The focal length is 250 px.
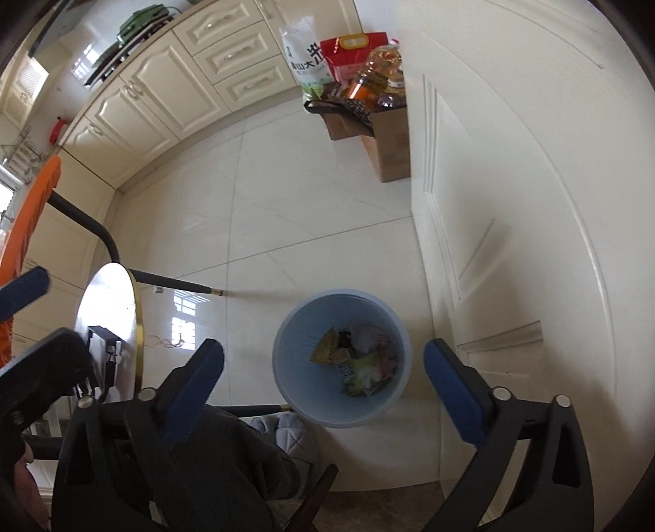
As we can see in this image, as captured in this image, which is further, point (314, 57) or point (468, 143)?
point (314, 57)

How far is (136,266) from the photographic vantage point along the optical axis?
113.5 cm

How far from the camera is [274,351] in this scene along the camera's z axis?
440 millimetres

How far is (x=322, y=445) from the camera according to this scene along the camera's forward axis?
1.962 ft

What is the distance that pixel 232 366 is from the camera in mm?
768

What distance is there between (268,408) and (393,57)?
3.410 ft

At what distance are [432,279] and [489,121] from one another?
49.1cm

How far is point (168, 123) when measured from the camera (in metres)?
1.15

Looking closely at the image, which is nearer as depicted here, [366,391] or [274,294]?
[366,391]

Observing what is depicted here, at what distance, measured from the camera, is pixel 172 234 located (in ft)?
3.61

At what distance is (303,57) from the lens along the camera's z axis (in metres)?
0.74

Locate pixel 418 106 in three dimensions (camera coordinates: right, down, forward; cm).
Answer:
(15.8, -26.6, 32.8)

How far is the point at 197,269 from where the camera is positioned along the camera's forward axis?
0.96 m

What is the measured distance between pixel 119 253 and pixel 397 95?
5.674ft

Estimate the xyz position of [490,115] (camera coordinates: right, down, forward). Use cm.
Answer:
(13.4, -12.2, 13.9)

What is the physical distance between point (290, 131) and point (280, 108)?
0.27 metres

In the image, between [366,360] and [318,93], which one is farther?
[318,93]
